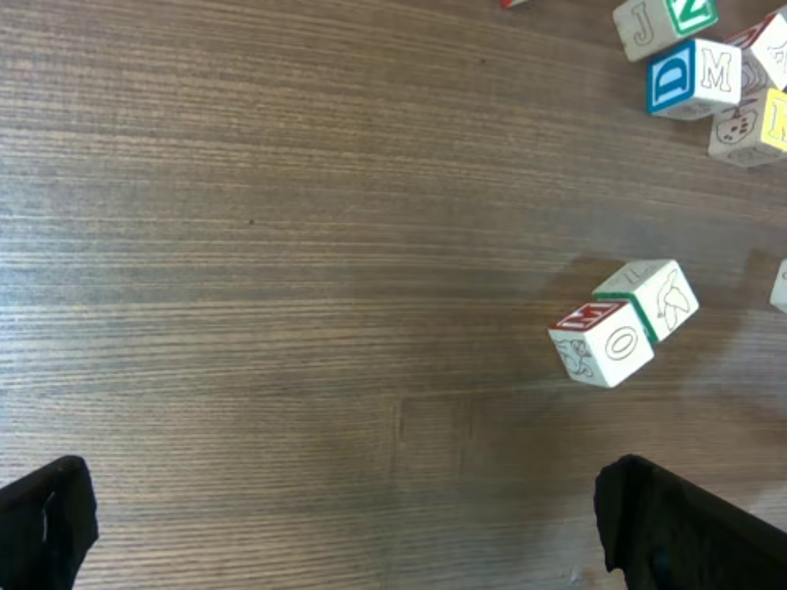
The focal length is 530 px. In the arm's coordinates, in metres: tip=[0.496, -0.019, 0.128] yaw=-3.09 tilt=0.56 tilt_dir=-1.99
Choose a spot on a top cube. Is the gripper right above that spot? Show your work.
Top cube: at (646, 25)
Spot straight below the gripper: (263, 384)
Offset right in the image ≈ 0.189 m
Offset up in the image ≈ 0.178 m
Image right, in the arm's axes = (cos(yaw), sin(yaw)) = (cos(-3.09), sin(-3.09)) = (-0.999, -0.052)
Image up, in the arm's axes = (-sin(yaw), cos(yaw)) = (0.052, -0.999)
Move = offset right · image right + offset up · image up = 0.189 · (-0.999, -0.052) + 0.178 · (0.052, -0.999) = (-0.180, -0.188) m
Goal = tip + move = (0.496, -0.019) + (-0.180, -0.188) = (0.316, -0.207) m
Length of the move = √((-0.180)² + (-0.188)²) = 0.260 m
Lined up (within 0.02 m)? 0.260 ≥ 0.02, so no
